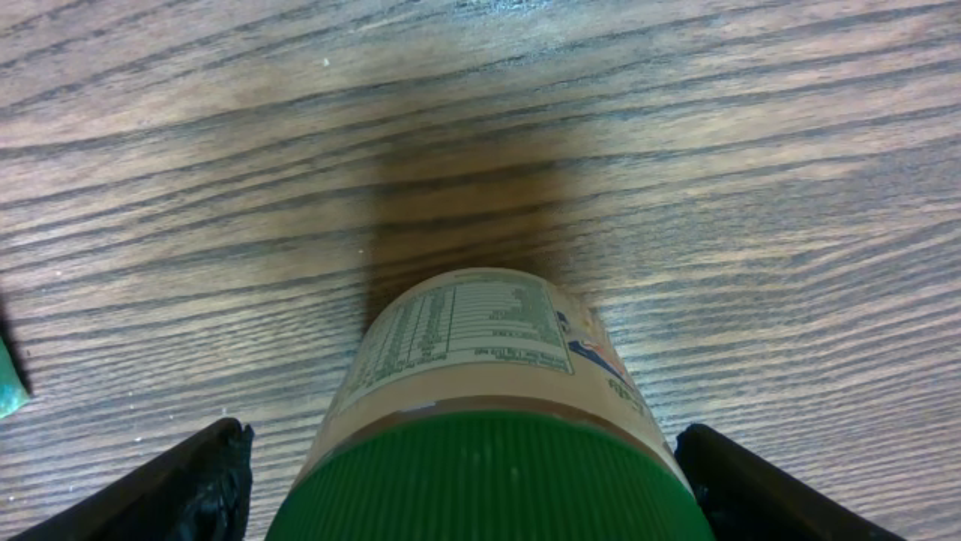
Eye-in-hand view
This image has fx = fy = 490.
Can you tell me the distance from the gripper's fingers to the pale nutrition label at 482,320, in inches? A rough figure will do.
Roughly 1 in.
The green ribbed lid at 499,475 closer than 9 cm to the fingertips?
Yes.
